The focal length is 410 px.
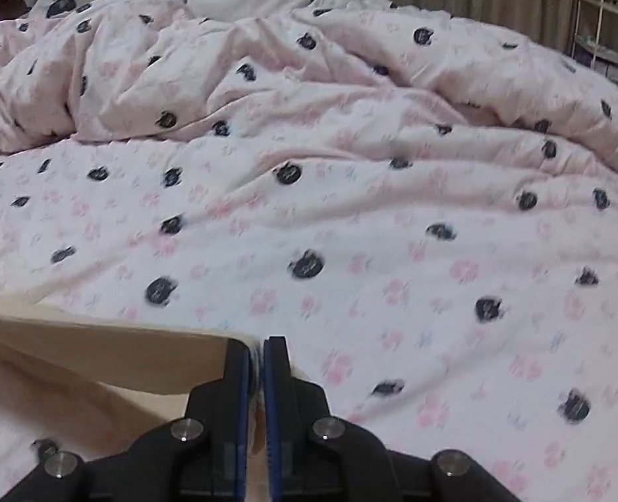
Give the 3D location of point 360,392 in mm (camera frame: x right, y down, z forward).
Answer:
(41, 108, 296)

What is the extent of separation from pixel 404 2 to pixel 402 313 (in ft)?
6.196

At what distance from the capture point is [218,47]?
513mm

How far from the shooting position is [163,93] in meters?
0.508

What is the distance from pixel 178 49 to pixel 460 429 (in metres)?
0.583

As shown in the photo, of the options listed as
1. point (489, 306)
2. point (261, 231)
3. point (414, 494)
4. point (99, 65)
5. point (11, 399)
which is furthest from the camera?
point (99, 65)

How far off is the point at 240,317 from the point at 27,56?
0.637 meters

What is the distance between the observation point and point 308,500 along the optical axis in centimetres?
6.6

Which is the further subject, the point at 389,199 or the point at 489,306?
the point at 389,199

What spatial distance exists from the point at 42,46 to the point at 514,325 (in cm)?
80.6

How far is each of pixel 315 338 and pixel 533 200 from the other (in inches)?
12.92

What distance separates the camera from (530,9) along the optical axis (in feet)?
4.812

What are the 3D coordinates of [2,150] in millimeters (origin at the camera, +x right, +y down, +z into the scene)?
(-599, -201, 616)

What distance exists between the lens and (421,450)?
25.3cm

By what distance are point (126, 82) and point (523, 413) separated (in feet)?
2.043

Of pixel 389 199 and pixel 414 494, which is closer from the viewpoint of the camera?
pixel 414 494

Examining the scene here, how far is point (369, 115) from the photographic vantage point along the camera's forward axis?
0.473 m

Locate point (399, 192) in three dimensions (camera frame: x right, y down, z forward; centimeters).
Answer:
(10.2, -6.5, 44.4)

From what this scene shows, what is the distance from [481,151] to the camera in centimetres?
46.4

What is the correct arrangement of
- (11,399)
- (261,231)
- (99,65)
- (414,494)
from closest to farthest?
(414,494) → (11,399) → (261,231) → (99,65)

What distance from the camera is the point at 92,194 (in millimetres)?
499

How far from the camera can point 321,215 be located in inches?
17.24
